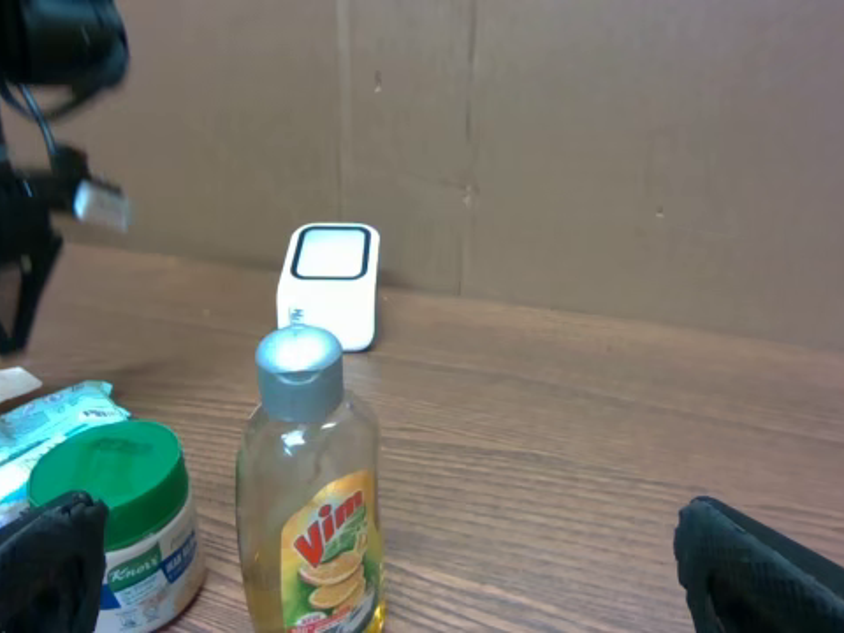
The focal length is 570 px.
To line up the gripper with the jar, which way, left or right, should the jar be moved in the camera's view?
Right

If the bottle at (310, 528) were pushed straight toward the jar, which way would it move from the camera's view, left or right?
Left

